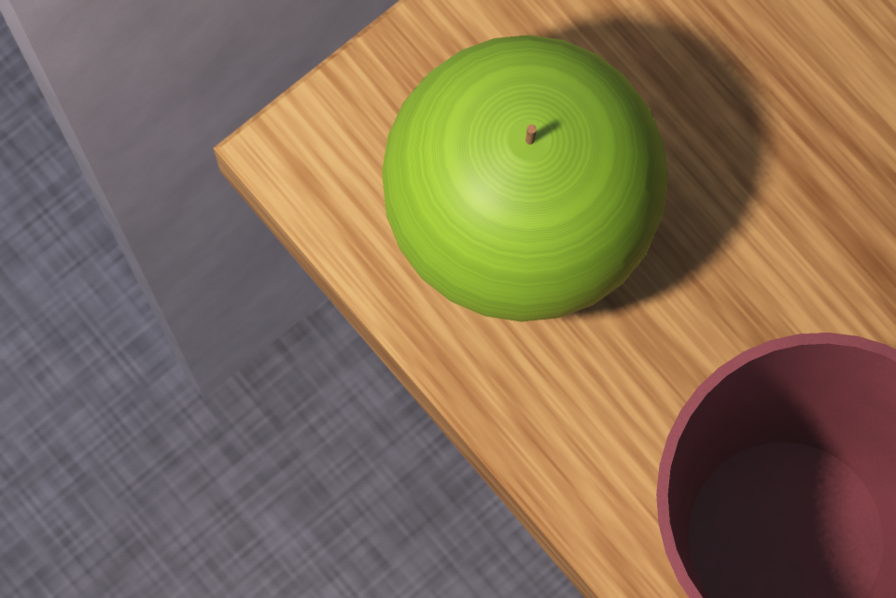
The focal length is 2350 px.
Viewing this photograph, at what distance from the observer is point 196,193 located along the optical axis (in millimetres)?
1152

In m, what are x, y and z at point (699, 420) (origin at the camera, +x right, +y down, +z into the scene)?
(0.067, 0.032, 0.627)

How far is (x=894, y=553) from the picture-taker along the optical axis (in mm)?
672

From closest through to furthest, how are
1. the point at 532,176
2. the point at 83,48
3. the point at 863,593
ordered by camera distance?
1. the point at 532,176
2. the point at 863,593
3. the point at 83,48

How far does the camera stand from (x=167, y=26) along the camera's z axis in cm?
94.2

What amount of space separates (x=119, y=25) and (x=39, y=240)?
0.66 m

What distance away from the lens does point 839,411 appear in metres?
0.66

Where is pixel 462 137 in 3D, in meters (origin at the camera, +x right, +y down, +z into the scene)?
(0.004, -0.044, 0.638)

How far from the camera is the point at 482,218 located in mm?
636

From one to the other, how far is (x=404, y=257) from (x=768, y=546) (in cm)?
13.7

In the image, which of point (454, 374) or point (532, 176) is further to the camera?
point (454, 374)

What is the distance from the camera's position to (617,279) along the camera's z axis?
2.162 ft

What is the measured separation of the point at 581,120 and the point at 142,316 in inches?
36.71

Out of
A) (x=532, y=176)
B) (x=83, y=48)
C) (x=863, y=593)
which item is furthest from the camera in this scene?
(x=83, y=48)

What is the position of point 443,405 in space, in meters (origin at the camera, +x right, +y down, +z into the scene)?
(-0.001, 0.032, 0.695)

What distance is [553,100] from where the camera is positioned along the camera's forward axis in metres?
0.64

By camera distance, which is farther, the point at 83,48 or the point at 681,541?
the point at 83,48

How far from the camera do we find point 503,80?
25.30 inches

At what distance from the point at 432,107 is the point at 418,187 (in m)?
0.02

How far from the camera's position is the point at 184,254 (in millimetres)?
1223

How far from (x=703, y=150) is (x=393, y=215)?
109 mm

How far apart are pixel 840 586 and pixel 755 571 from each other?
25 mm
